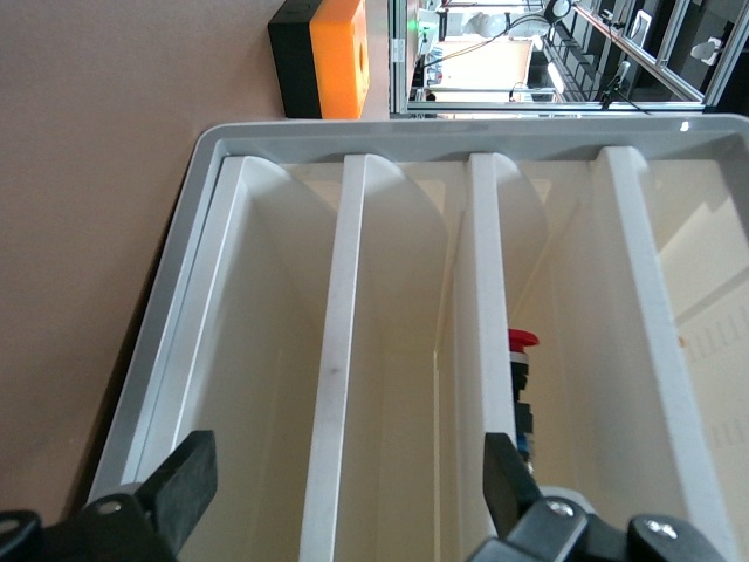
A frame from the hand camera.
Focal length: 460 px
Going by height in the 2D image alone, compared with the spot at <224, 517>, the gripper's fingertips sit higher.
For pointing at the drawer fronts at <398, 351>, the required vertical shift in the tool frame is down.
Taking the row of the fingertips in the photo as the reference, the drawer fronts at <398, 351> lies above it.
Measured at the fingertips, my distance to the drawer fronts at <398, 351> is 333 mm.
